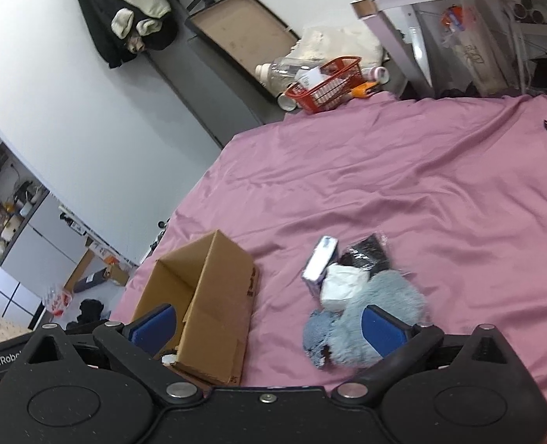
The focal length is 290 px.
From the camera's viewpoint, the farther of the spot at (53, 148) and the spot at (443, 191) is the spot at (53, 148).
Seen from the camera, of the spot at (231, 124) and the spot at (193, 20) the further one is the spot at (231, 124).
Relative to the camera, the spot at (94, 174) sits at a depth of 1.326 meters.
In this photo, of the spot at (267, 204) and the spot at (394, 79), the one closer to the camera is the spot at (267, 204).
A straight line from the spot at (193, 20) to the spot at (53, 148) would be 0.996 meters long.
